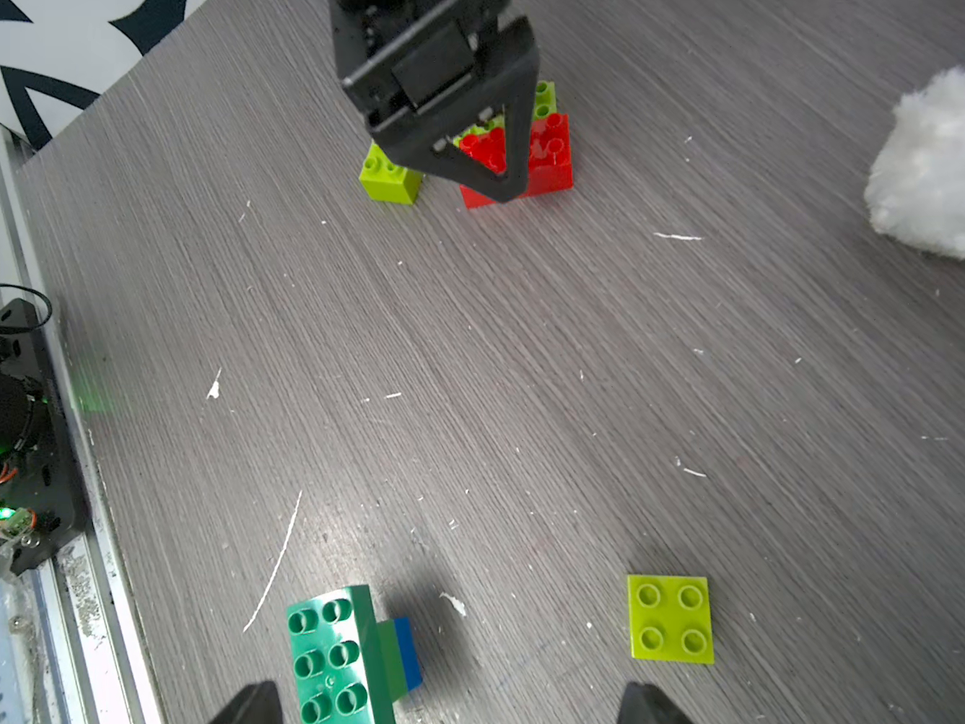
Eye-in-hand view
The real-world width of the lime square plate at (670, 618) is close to 32mm.
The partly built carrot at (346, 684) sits 193mm from the camera.
